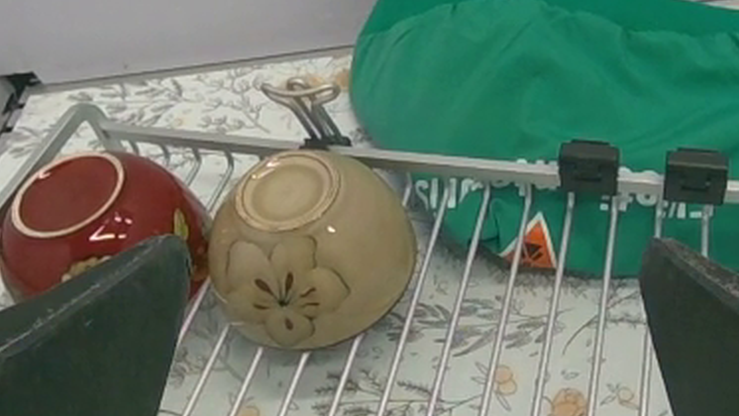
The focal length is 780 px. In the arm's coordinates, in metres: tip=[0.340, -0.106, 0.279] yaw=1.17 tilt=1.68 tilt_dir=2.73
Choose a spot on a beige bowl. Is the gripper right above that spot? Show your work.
Beige bowl: pixel (310, 256)
Spot straight below the gripper: below the picture
Gap right in the picture ≈ -0.069 m
Gap up in the picture ≈ 0.136 m
Picture right, in the arm's axes = (cos(yaw), sin(yaw)) = (cos(1.17), sin(1.17)) = (0.390, 0.921)
Picture up, in the arm's axes = (-sin(yaw), cos(yaw)) = (-0.921, 0.390)
Move = gap right * picture right + gap up * picture up = -0.069 * (0.390, 0.921) + 0.136 * (-0.921, 0.390) = (-0.152, -0.011) m
Target = tip + move = (0.340, -0.106) + (-0.152, -0.011) = (0.188, -0.117) m
Length of the move = sqrt((-0.152)^2 + (-0.011)^2) = 0.152 m
Lined up (within 0.02 m)? 0.152 >= 0.02, so no
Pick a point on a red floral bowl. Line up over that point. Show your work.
Red floral bowl: pixel (94, 205)
Spot straight below the gripper: below the picture
Gap right in the picture ≈ -0.179 m
Gap up in the picture ≈ 0.166 m
Picture right, in the arm's axes = (cos(yaw), sin(yaw)) = (cos(1.17), sin(1.17)) = (0.390, 0.921)
Picture up, in the arm's axes = (-sin(yaw), cos(yaw)) = (-0.921, 0.390)
Move = gap right * picture right + gap up * picture up = -0.179 * (0.390, 0.921) + 0.166 * (-0.921, 0.390) = (-0.223, -0.100) m
Target = tip + move = (0.340, -0.106) + (-0.223, -0.100) = (0.117, -0.206) m
Length of the move = sqrt((-0.223)^2 + (-0.100)^2) = 0.244 m
Lined up already (within 0.02 m)? 0.244 >= 0.02, so no
